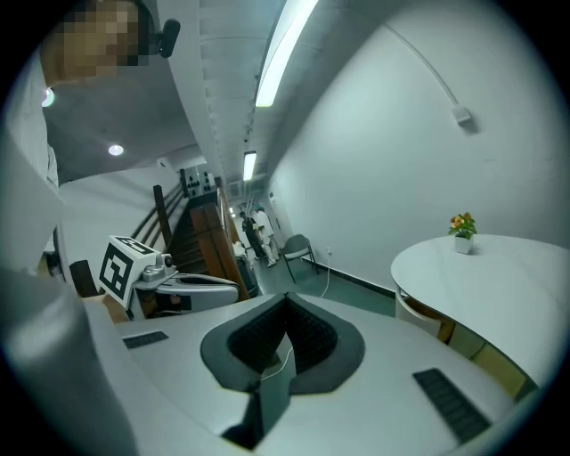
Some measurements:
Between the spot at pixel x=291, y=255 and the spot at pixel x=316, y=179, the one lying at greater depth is the spot at pixel x=291, y=255.
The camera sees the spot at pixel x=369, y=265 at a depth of 1.30 m.
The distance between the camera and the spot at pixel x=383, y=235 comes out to 1.08 m.
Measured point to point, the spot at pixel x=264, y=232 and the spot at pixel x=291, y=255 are 1.43 m apart.
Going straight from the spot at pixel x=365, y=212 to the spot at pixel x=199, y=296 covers 1.40 m.
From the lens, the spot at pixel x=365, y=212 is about 1.20 m away.
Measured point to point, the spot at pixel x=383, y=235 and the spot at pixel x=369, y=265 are 0.41 m apart.
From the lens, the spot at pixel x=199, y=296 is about 0.13 m away.
